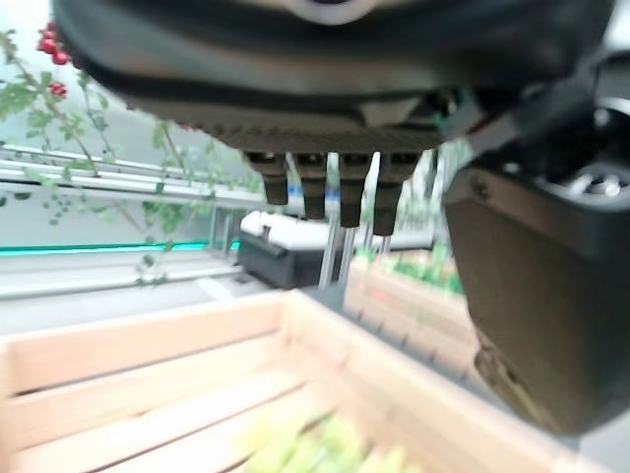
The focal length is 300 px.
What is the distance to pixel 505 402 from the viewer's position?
4.15 inches

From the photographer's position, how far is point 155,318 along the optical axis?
0.39 meters

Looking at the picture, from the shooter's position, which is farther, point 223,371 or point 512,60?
point 223,371

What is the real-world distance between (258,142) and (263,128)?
0.01 m

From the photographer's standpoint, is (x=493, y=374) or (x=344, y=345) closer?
(x=493, y=374)

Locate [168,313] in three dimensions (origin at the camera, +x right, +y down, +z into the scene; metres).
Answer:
(-0.218, 0.093, 0.398)

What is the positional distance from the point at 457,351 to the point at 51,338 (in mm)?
615

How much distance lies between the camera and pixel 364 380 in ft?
1.27

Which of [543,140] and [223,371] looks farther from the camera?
[223,371]

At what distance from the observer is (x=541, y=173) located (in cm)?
6.2

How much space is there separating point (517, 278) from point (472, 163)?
3.0 cm

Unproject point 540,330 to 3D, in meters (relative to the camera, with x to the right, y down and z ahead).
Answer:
(0.052, 0.022, 0.075)

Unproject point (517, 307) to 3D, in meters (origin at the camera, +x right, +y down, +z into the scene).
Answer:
(0.048, 0.016, 0.078)

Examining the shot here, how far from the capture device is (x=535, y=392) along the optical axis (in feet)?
0.29

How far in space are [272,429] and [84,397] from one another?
0.733ft

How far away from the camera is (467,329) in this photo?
56.9 cm

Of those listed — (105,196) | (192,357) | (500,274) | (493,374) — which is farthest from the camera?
(105,196)

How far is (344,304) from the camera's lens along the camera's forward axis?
83.3cm

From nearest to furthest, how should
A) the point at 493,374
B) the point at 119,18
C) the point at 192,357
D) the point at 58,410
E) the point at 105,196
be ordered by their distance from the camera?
the point at 119,18
the point at 493,374
the point at 58,410
the point at 192,357
the point at 105,196

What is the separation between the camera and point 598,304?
0.205 feet

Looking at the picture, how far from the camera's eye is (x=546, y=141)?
63 millimetres

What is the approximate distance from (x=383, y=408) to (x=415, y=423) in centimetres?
4.6

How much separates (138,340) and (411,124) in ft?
1.42
